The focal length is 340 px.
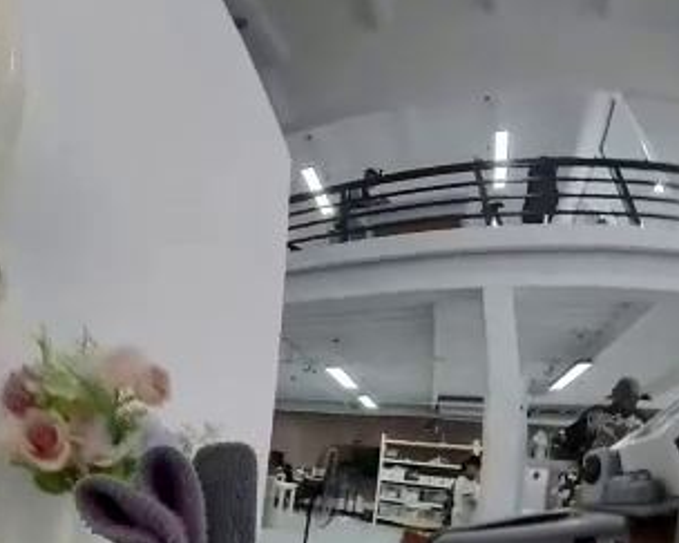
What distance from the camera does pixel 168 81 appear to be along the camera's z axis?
1.988 ft

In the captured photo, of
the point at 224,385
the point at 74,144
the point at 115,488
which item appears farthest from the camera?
the point at 224,385

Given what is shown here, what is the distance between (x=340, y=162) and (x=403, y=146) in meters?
0.877

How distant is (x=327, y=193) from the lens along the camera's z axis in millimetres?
3863

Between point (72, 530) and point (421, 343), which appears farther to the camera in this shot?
point (421, 343)

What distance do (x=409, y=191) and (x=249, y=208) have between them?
117.87 inches

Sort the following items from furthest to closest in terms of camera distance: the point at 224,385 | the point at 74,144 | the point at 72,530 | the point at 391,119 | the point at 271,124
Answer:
the point at 391,119
the point at 271,124
the point at 224,385
the point at 74,144
the point at 72,530

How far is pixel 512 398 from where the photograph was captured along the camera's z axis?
2279 millimetres

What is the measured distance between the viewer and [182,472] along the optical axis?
0.272ft

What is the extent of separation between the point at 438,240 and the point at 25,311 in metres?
2.970

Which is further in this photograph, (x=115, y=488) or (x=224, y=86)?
(x=224, y=86)

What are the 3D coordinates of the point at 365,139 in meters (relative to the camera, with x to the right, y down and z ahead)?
(0.404, -1.792, 4.987)

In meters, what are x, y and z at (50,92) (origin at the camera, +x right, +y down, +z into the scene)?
(-0.327, -0.265, 0.332)

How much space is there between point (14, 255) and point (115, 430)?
0.762ft

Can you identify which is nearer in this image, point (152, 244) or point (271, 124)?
point (152, 244)

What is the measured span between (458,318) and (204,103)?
3.065m

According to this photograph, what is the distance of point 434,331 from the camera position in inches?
145.20

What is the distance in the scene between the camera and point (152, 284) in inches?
18.16

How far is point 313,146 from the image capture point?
5.059 meters

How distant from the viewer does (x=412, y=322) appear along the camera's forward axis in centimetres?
363.9

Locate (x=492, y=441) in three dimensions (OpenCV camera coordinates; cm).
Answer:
(110.1, 103.3, 216.8)

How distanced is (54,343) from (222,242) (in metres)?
0.448

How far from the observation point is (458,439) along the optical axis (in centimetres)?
526.5
